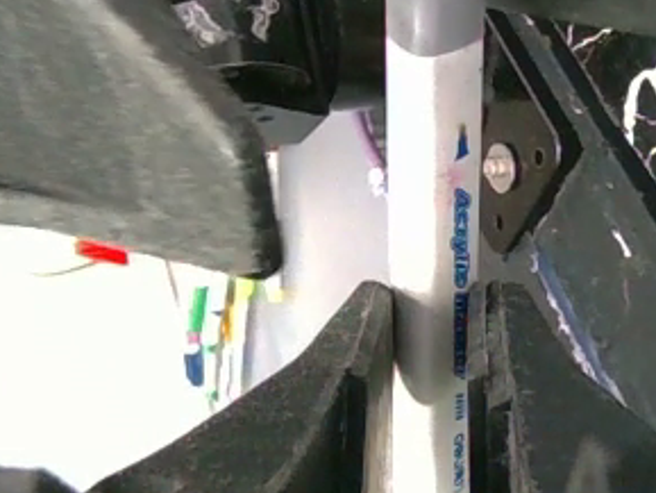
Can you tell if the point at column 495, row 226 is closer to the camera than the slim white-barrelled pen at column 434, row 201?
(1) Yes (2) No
(2) No
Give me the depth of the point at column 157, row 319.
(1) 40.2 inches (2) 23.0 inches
(1) 40.2 inches
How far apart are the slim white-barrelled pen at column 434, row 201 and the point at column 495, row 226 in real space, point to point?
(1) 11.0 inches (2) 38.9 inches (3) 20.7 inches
(1) 11.0 inches
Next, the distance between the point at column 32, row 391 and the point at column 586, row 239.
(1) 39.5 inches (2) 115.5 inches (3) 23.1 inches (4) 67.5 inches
(4) 67.5 inches
